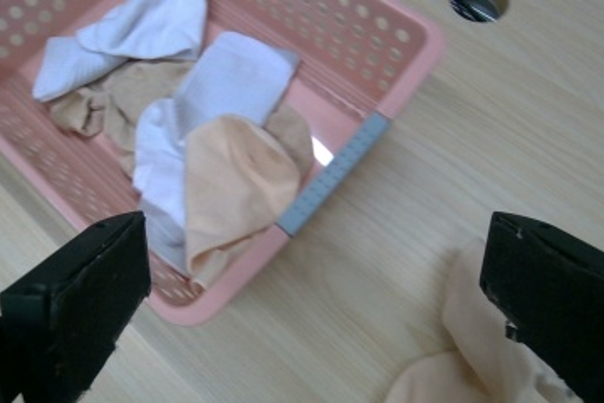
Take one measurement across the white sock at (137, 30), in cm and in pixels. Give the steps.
Real span ≈ 10.4 cm
Opposite edges: (78, 30), (203, 30)
Span in the image = 203 - 78 = 125 px
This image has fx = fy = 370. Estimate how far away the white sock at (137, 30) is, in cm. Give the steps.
Distance = focal length × real span / span in the image = 370 × 10.4 / 125 = 30.8 cm
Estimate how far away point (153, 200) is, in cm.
25.2
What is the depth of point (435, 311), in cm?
23.7
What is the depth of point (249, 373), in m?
0.232
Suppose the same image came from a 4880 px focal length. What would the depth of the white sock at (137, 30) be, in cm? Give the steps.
Distance = focal length × real span / span in the image = 4880 × 10.4 / 125 = 406.0 cm
